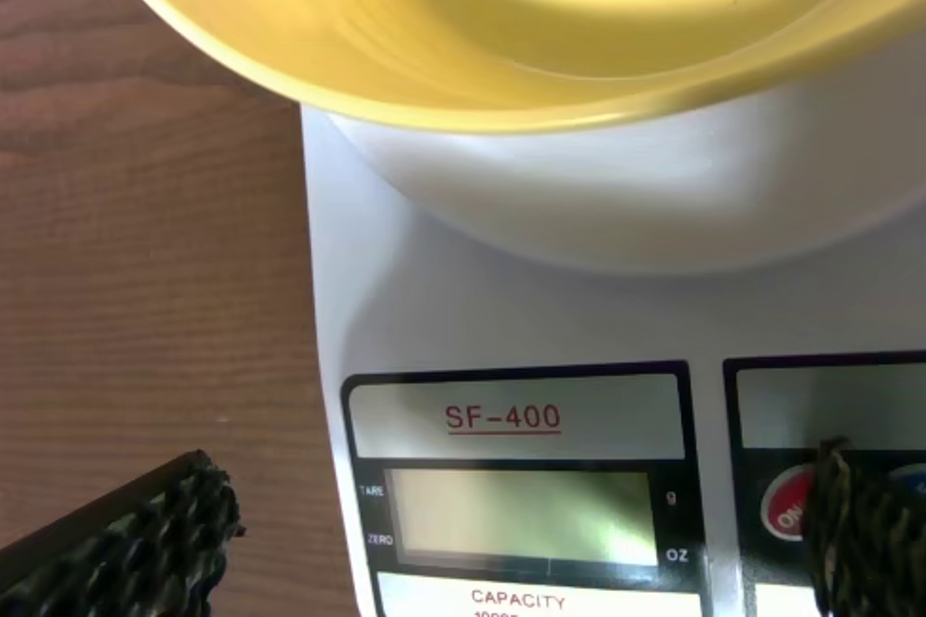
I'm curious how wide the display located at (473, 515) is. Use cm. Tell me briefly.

Maybe 1.7 centimeters.

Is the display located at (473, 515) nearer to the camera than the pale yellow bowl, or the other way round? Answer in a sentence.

The nearer one is the pale yellow bowl.

